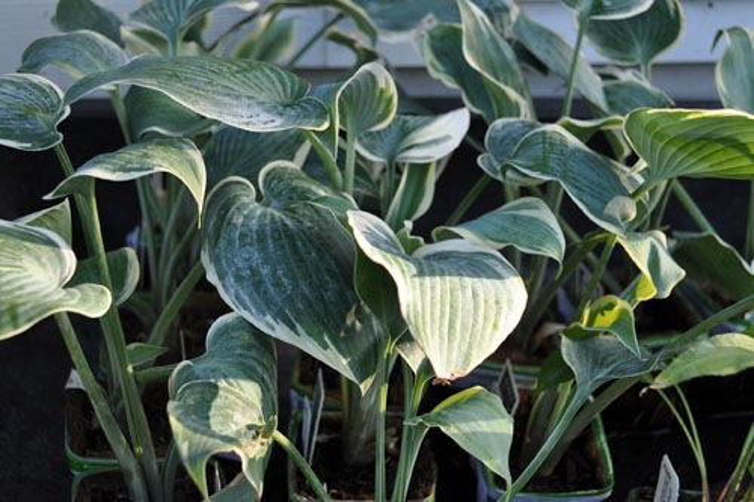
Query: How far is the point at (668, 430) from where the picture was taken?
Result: Roughly 1.39 m.
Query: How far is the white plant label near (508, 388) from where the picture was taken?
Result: Roughly 1.22 m.
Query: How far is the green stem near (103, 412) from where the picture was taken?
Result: Roughly 1.08 m.
